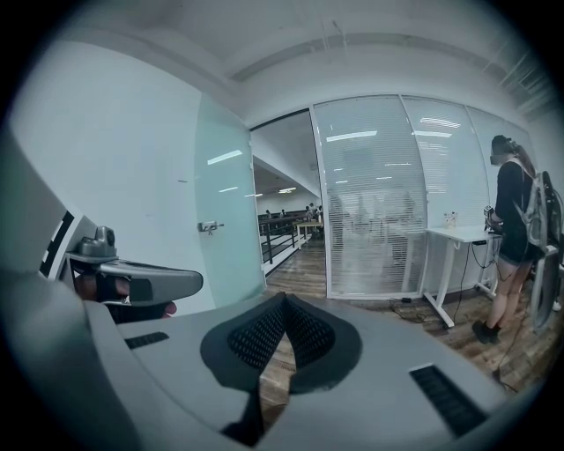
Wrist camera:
Prompt: How far is the point at (199, 186) from me, looking through this camera in meters?
Response: 1.20 m or so.

Prompt: Please determine how far apart the point at (261, 252) and the point at (194, 310) are. Use meters.
Response: Around 1.29 m.

Prompt: Between the point at (261, 252) and the point at (219, 149), which is nearer the lens?
Response: That would be the point at (219, 149).

Prompt: From this vantage point, how far off is the point at (218, 272) in meters?
Response: Approximately 1.35 m.

Prompt: Is the point at (194, 310) nearer than 0.5 m to the camera or not?
Response: No.

Prompt: Who is nearer to the camera, the point at (248, 163) or the point at (210, 270)?
Response: That would be the point at (210, 270).

